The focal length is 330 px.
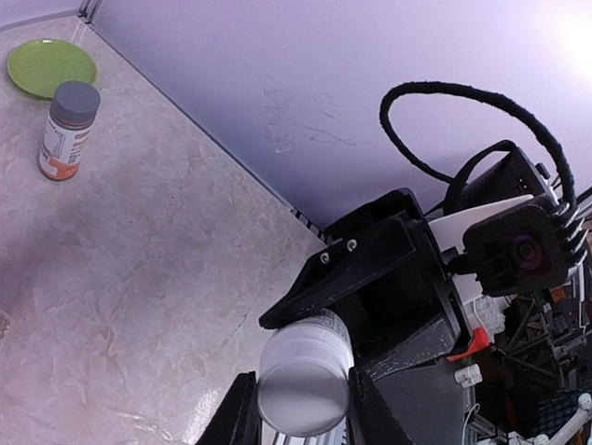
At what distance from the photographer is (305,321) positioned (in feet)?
0.393

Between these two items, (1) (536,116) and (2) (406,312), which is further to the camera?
(1) (536,116)

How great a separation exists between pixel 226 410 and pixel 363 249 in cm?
9.4

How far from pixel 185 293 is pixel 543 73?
0.650 meters

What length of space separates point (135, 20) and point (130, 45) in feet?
0.180

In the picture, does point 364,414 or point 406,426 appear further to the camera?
point 406,426

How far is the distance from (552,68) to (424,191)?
1.130ft

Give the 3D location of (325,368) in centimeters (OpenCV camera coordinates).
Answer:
(0.8, 4.1, 8.7)

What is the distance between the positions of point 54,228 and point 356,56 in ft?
1.644

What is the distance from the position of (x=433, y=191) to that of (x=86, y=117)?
0.575 metres

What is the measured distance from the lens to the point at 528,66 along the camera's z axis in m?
0.417

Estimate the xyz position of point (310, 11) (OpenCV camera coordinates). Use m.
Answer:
(0.024, -0.348, 0.469)

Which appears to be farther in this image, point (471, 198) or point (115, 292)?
point (115, 292)

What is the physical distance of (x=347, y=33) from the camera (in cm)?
47.6

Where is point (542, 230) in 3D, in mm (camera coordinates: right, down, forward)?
(90, 3, 97)

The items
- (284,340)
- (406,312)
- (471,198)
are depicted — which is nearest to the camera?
(284,340)

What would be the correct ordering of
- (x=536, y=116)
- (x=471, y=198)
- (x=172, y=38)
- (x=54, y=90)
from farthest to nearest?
(x=172, y=38)
(x=536, y=116)
(x=54, y=90)
(x=471, y=198)

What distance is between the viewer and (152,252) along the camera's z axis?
361 mm

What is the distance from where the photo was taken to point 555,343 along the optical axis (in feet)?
7.754

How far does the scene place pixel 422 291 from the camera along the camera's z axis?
155mm

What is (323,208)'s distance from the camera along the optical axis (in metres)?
0.676

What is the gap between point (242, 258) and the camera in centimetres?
45.6

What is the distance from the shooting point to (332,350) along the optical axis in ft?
0.317
